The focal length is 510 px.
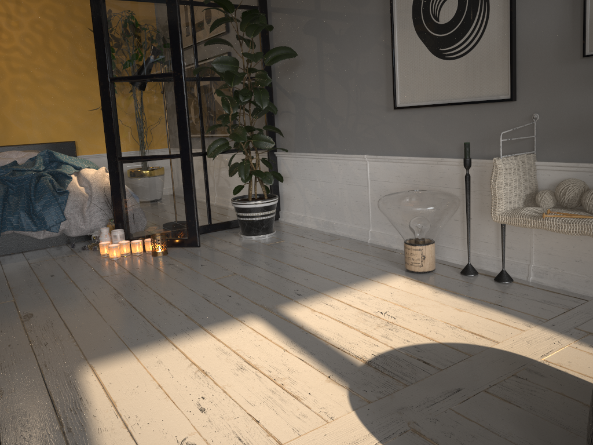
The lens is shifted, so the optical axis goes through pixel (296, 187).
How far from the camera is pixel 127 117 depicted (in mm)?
3595

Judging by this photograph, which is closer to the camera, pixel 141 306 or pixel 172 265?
pixel 141 306

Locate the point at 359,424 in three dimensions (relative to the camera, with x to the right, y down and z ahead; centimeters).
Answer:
(18, 67, 144)

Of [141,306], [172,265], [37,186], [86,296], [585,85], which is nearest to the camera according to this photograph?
[585,85]

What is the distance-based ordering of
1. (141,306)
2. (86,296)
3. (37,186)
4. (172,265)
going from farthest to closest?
(37,186) > (172,265) > (86,296) > (141,306)

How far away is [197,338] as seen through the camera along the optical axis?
2103 millimetres

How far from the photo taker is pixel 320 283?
106 inches

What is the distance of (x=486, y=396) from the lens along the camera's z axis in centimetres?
155

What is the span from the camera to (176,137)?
139 inches

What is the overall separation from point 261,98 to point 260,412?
2383 mm

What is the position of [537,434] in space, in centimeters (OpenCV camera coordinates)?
(64, 65, 135)

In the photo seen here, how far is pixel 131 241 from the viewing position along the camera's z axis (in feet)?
11.6

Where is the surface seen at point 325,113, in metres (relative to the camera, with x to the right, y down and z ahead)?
(0.21, -0.55, 3.78)

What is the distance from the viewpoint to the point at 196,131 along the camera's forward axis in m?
4.01

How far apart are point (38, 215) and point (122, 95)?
1.11 metres

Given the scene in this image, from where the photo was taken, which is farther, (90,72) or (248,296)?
(90,72)

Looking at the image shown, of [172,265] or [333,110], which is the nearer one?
[172,265]

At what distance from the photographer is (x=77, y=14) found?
590 centimetres

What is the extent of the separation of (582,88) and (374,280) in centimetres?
132

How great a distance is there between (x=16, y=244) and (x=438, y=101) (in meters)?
3.16

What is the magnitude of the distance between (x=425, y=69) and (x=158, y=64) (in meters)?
1.78

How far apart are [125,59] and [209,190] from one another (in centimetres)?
117

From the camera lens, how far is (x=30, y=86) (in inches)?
224
